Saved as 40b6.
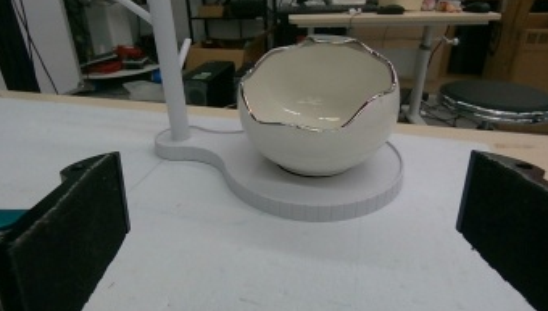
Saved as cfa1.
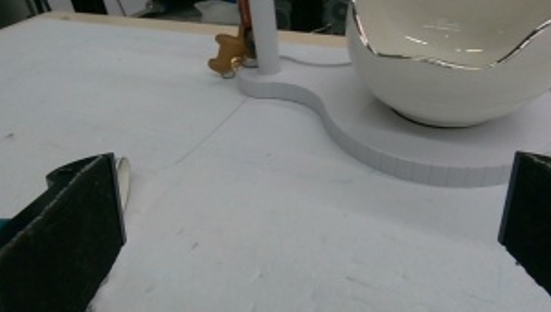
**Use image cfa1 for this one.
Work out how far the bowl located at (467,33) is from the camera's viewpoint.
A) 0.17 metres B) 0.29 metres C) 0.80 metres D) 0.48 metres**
B

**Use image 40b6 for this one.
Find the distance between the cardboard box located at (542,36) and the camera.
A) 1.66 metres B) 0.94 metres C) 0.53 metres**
A

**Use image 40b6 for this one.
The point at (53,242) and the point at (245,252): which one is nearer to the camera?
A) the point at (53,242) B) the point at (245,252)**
A

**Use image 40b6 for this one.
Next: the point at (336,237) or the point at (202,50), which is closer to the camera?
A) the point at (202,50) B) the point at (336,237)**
B

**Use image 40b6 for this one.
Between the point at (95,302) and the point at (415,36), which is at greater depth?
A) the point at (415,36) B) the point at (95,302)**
A

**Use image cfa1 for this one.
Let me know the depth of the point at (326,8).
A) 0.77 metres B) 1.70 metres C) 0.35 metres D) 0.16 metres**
B

